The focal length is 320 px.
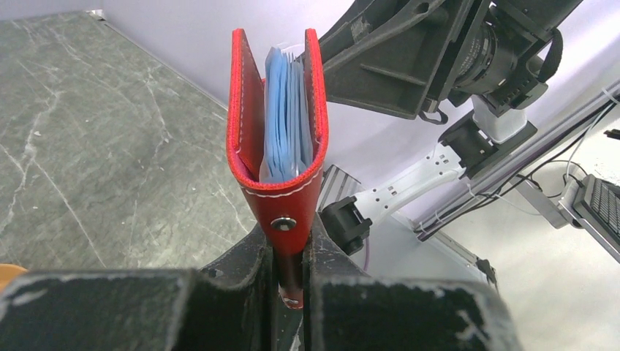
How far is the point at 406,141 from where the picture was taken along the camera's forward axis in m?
0.75

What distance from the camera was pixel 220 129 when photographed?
71.7 centimetres

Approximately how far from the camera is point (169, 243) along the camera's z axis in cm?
49.3

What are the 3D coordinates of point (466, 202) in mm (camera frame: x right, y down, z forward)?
(374, 60, 748)

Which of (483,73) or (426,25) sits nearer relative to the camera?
(426,25)

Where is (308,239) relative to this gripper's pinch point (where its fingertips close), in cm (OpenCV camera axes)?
(0.6, 0.2, -4.9)

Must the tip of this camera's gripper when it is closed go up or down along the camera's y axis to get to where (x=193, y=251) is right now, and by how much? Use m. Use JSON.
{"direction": "down", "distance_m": 0.101}

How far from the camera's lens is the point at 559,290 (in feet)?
3.34

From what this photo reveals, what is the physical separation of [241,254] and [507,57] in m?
0.28

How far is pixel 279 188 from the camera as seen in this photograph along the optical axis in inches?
2.96

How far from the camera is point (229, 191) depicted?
61.9cm

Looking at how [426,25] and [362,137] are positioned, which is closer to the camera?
[426,25]

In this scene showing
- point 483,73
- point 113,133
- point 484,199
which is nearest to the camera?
point 483,73

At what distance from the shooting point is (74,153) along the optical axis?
0.51 metres

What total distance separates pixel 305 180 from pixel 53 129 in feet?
2.01

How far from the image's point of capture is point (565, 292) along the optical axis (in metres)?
1.01

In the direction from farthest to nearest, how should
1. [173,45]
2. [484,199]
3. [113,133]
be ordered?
[173,45], [484,199], [113,133]

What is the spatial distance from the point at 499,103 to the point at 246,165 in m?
0.32

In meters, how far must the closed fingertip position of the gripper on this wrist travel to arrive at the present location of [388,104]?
0.10

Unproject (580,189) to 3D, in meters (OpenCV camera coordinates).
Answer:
(0.513, 0.022, 0.591)

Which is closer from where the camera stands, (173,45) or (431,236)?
(173,45)

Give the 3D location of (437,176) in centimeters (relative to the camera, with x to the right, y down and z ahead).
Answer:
(21.1, -0.2, 51.8)

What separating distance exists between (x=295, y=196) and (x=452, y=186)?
78.3cm

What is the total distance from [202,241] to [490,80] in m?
0.46

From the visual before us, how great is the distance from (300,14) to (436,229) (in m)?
0.61

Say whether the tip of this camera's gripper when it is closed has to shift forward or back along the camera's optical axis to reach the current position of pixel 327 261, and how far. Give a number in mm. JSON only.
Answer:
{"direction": "back", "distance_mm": 64}

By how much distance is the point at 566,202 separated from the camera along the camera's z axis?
0.53 meters
